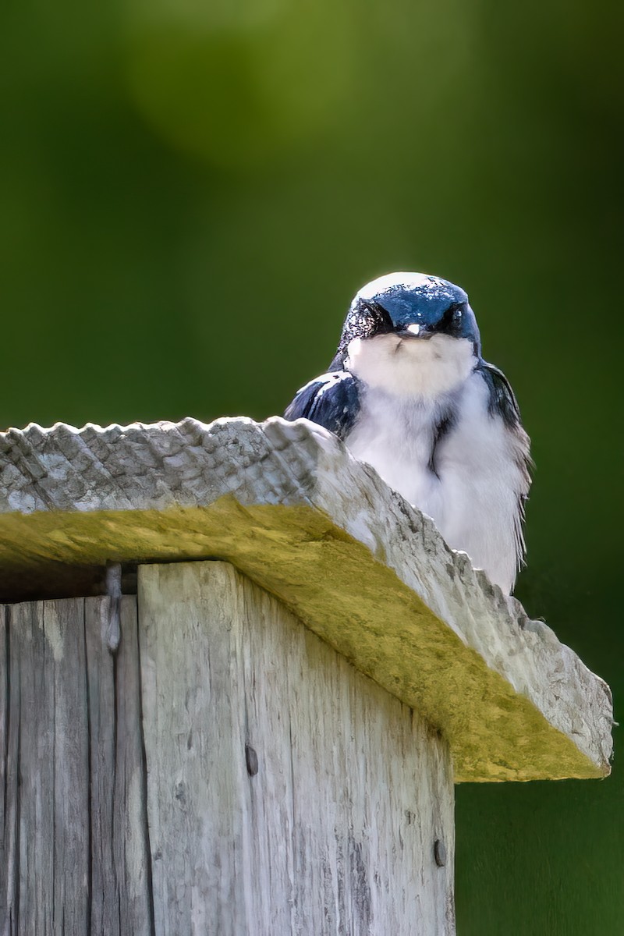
* **the tree swallow seen at x=430, y=416 depth estimate:** 16.6 inches
* **sensor-to-point x=447, y=725 distance:** 14.3 inches
* **point x=391, y=331 camera range:** 17.1 inches
* **distance point x=447, y=725 to point x=416, y=324:** 4.0 inches
* **point x=31, y=767 camera range:** 12.0 inches
* **distance point x=31, y=767 to the tree swallow seen at x=430, y=416:** 5.6 inches
